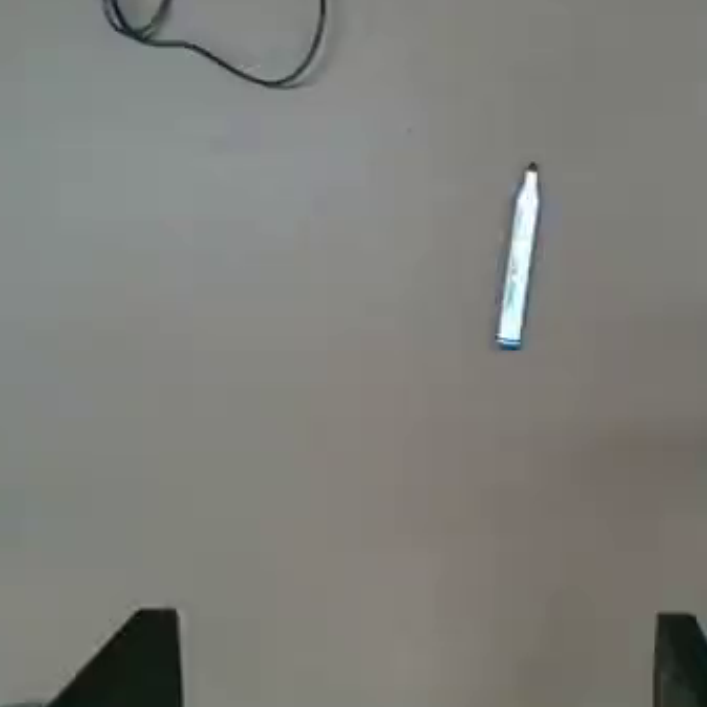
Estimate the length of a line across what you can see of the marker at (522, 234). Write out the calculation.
Actual size ≈ 13.4 cm
Edges: (507, 346), (532, 165)
Size in the image = √((532 - 507)² + (346 - 165)²) = 183 px
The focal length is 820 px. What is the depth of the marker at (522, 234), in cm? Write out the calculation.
Depth = focal length · actual size / size in the image = 820 · 13.4 / 183 = 60.0 cm
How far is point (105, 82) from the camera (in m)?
0.603
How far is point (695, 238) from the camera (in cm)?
60.0
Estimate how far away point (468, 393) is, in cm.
62.4
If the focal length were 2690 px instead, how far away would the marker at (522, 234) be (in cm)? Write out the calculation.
Depth = focal length · actual size / size in the image = 2690 · 13.4 / 183 = 197.0 cm
